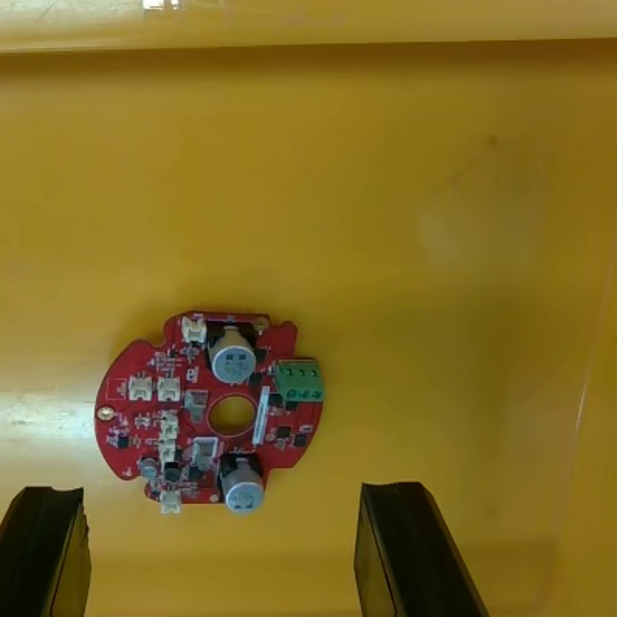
[request] Is the green connector at pixel (299, 380) small enough across to fit a 0.044 m opening? Reply YES or NO.
[reply] YES
[request] Give the 3D distance separating the red circuit board at pixel (129, 428) and the green connector at pixel (299, 380). Measure in m. No need to be exact.
[reply] 0.07
[request] Give the depth of the red circuit board at pixel (129, 428) relative to the camera. Measure in m. No need to be exact.
[reply] 0.24
